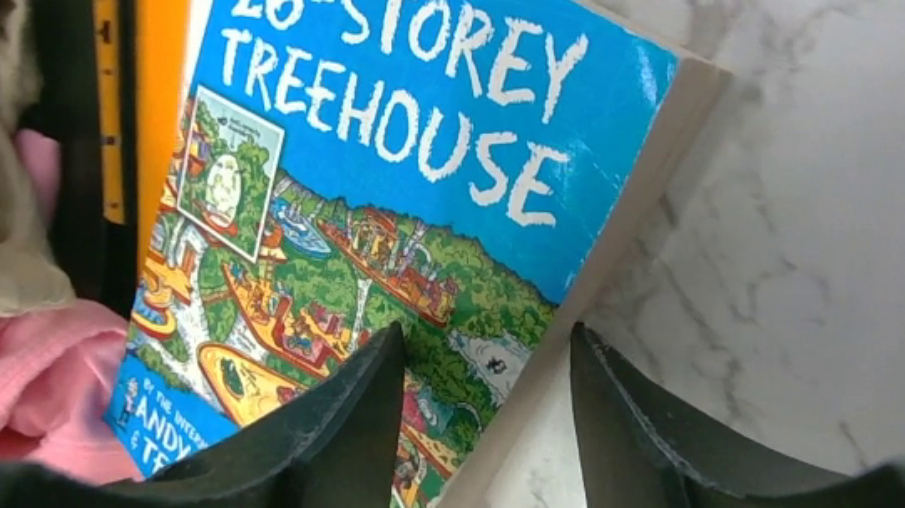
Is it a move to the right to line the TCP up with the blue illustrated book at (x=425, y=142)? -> Nope
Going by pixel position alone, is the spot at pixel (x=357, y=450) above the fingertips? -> Nope
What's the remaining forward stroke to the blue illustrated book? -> 2.9 cm
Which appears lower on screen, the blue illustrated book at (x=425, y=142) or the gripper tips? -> The gripper tips
